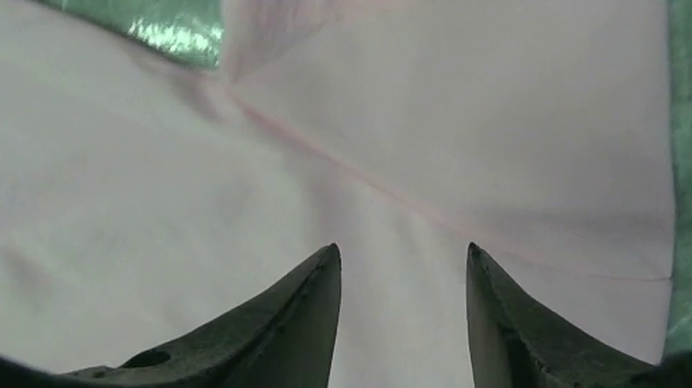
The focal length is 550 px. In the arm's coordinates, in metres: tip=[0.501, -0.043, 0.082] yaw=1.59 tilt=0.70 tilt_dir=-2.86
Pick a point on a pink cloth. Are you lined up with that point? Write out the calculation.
Pink cloth: at (414, 100)
Going straight down, the gripper lands at: (444, 206)
Error right in the picture: about -0.011 m
Error up in the picture: about 0.040 m
Picture right, in the arm's axes = (cos(yaw), sin(yaw)) = (cos(1.59), sin(1.59)) = (-0.019, 1.000)
Picture up, in the arm's axes = (-sin(yaw), cos(yaw)) = (-1.000, -0.019)
Move = error right * picture right + error up * picture up = -0.011 * (-0.019, 1.000) + 0.040 * (-1.000, -0.019) = (-0.040, -0.012) m
New position = tip + move = (0.501, -0.043) + (-0.040, -0.012) = (0.461, -0.055) m
Length of the move = sqrt((-0.040)^2 + (-0.012)^2) = 0.042 m
Lined up (within 0.02 m)? 0.042 >= 0.02, so no
